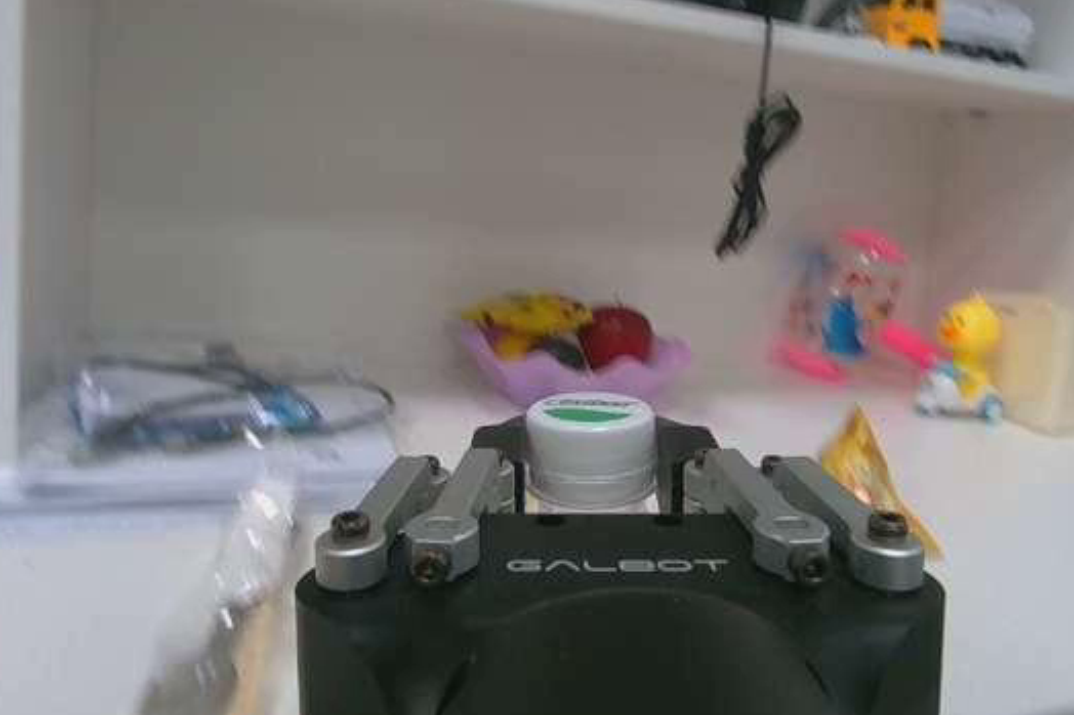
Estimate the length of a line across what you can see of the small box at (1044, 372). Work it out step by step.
True span ≈ 12.4 cm
Opposite edges: (1033, 428), (1059, 306)
Apparent span = sqrt((1059 - 1033)^2 + (428 - 306)^2) = 125 px
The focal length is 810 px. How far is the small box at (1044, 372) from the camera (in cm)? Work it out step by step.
Distance from the camera = focal length * true span / apparent span = 810 * 12.4 / 125 = 80.4 cm
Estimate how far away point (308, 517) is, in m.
0.47
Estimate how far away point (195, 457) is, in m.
0.50
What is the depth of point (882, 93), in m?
0.87
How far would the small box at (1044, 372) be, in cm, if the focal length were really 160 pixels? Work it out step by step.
Distance from the camera = focal length * true span / apparent span = 160 * 12.4 / 125 = 15.9 cm
